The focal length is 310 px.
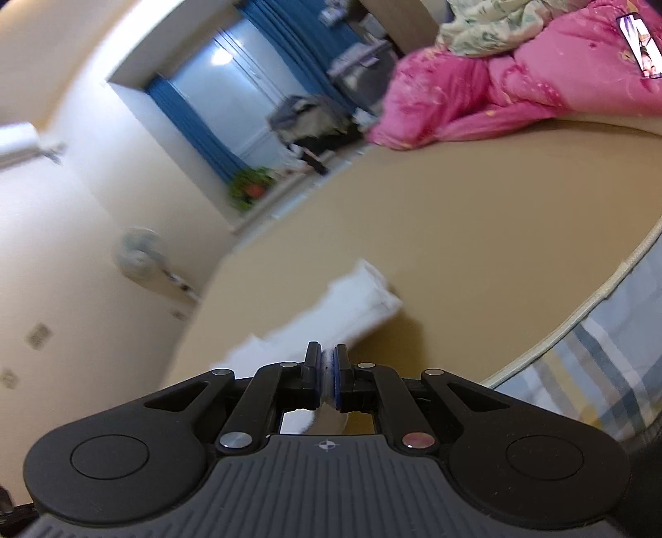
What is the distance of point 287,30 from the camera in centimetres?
210.1

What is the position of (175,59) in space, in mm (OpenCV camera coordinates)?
(-1496, -2113, 2136)

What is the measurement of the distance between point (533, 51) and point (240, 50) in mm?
2735

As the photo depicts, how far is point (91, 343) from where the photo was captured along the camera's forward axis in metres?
1.51

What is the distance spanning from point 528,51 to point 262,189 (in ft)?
7.56

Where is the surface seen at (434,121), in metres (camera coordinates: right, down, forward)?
(0.381, -0.571, 0.979)

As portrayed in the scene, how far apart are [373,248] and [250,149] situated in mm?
2395

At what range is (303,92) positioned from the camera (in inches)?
98.41

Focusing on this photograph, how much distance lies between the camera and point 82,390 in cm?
129.3

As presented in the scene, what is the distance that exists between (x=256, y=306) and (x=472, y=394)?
0.95 meters

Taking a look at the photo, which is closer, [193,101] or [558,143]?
[558,143]

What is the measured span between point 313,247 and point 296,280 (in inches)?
6.84

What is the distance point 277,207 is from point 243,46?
174.4 centimetres

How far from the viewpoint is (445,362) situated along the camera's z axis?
1.269 feet

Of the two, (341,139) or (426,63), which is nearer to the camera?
(426,63)

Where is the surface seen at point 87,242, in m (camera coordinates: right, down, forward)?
(-1.866, -0.272, 1.815)

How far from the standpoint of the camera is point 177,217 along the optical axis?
2.25 metres

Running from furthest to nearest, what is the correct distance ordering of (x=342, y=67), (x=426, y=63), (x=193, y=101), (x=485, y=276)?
(x=193, y=101)
(x=342, y=67)
(x=426, y=63)
(x=485, y=276)

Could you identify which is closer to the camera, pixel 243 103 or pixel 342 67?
pixel 342 67

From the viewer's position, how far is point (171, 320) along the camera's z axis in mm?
2224

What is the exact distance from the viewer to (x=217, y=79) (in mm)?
2386

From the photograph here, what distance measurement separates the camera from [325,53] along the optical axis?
225.4 centimetres

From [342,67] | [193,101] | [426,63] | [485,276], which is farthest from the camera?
[193,101]
